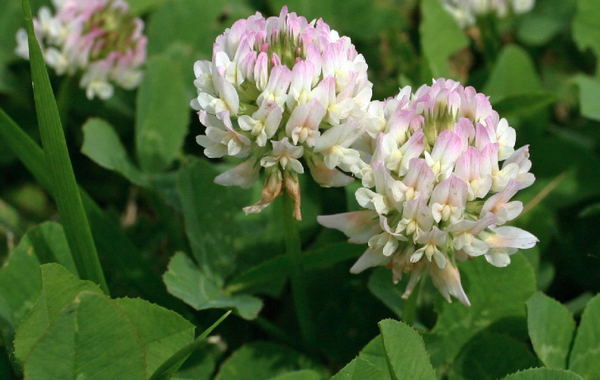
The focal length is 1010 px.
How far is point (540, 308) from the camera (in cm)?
11.5
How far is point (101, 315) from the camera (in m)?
0.098
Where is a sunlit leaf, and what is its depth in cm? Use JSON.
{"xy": [205, 289], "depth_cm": 12.1}
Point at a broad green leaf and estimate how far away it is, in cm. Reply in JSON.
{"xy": [283, 266], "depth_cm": 12.4}
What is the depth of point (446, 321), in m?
0.122
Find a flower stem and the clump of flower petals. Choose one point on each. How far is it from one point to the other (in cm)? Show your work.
Flower stem: pixel (297, 271), depth ≈ 12.2 cm
Clump of flower petals: pixel (437, 187), depth ≈ 10.3 cm
Offset in the image plane ≈ 1.8 cm
Depth offset = 12.2 − 10.3 = 1.9 cm
Distance = √(offset in the image plane² + depth offset²) = √(1.8² + 1.9²) = 2.6 cm
